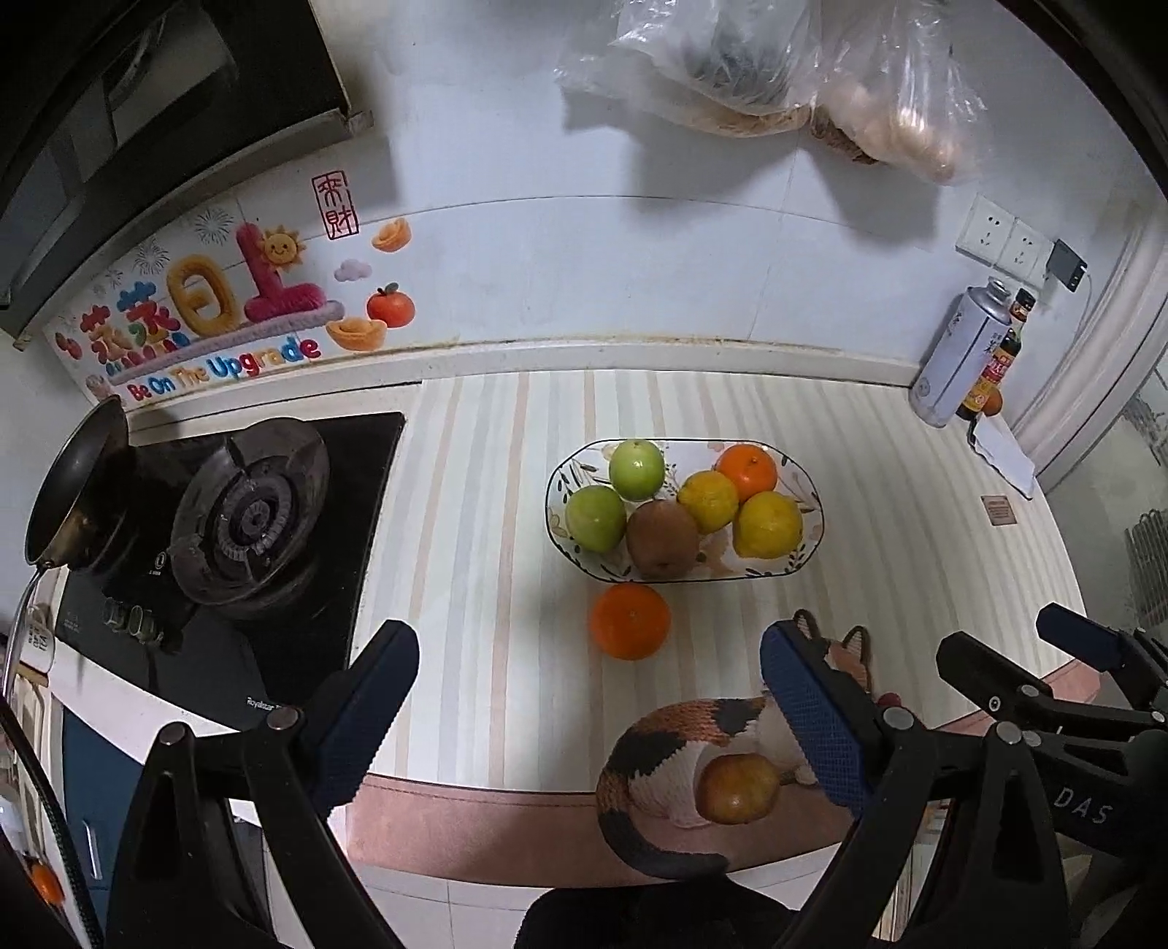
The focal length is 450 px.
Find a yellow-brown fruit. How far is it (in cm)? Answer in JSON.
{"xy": [736, 789], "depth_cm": 25.4}
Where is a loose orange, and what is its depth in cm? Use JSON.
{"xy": [630, 620], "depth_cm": 33.6}
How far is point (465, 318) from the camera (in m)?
0.495
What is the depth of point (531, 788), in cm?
30.5
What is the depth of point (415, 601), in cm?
39.2
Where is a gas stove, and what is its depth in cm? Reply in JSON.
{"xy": [241, 525], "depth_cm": 40.9}
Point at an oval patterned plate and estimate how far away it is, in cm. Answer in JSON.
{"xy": [807, 544], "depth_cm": 39.7}
